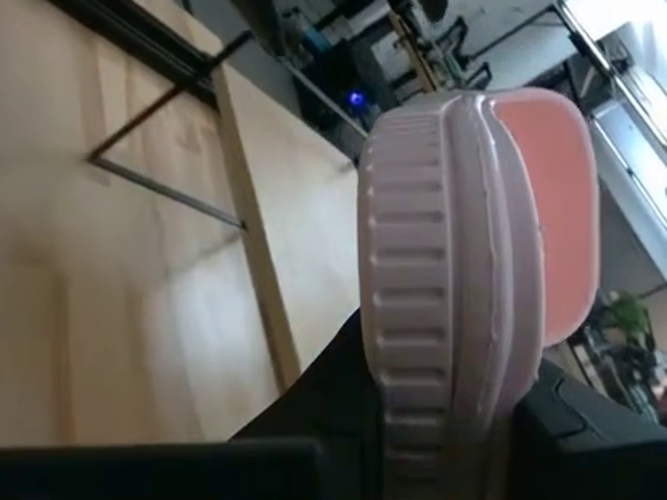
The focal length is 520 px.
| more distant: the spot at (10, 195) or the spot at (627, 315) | the spot at (627, 315) |
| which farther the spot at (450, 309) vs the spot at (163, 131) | the spot at (163, 131) |
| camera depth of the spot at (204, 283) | 50.1 cm |
